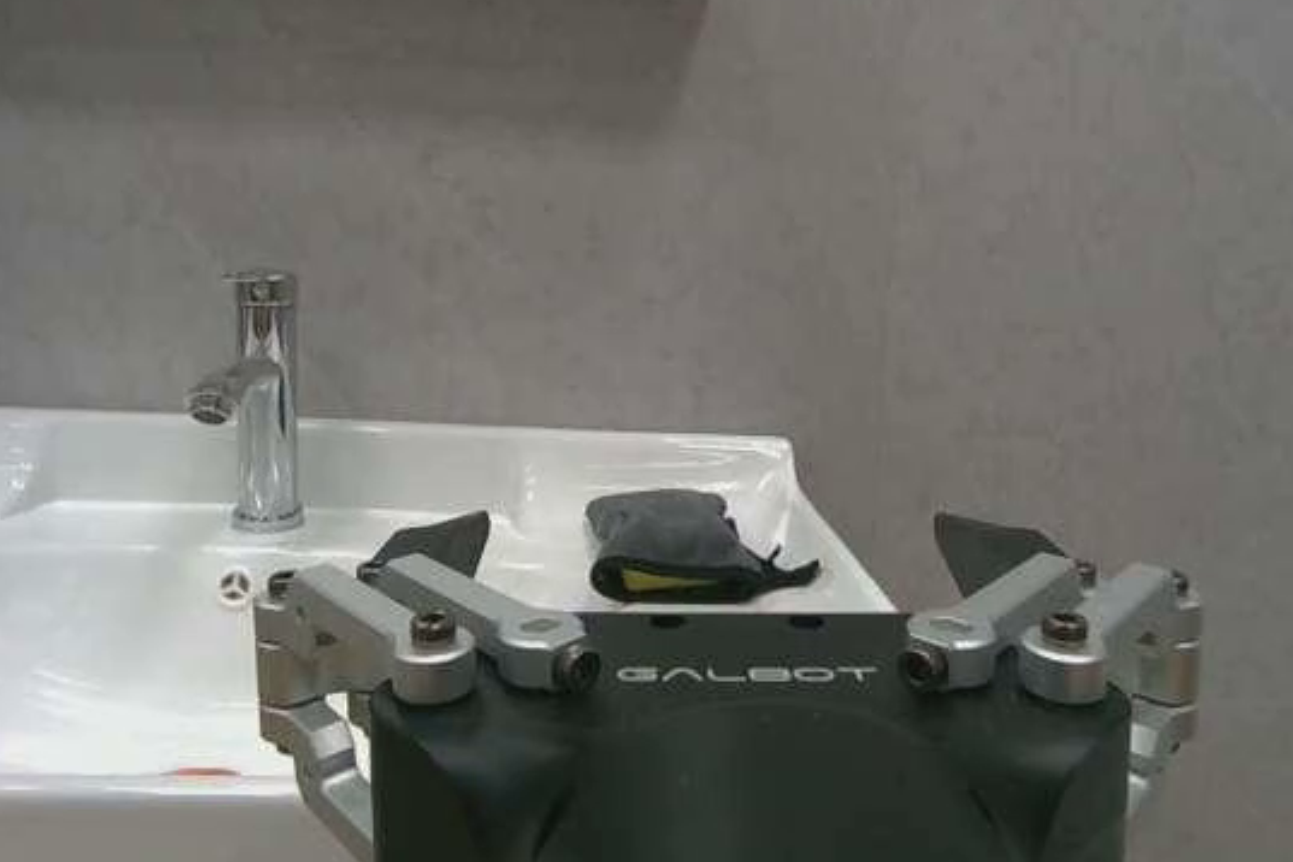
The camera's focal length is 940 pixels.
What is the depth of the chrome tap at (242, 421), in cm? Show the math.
Physical size ≈ 18.8 cm
Opposite edges: (238, 273), (246, 528)
Size in the image = √((246 − 238)² + (528 − 273)²) = 255 px
Depth = focal length × physical size ÷ size in the image = 940 × 18.8 ÷ 255 = 69.3 cm
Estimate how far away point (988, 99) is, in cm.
76.9
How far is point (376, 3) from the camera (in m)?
0.73
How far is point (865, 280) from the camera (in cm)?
77.4
